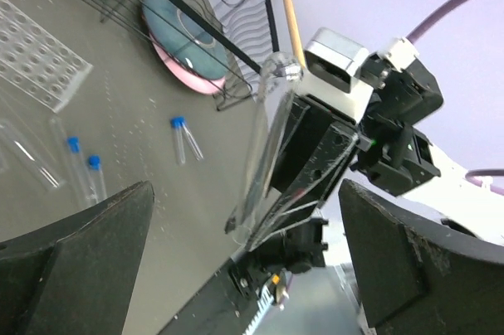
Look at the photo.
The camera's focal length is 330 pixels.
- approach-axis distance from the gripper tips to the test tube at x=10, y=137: 6 inches
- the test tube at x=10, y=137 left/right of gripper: left
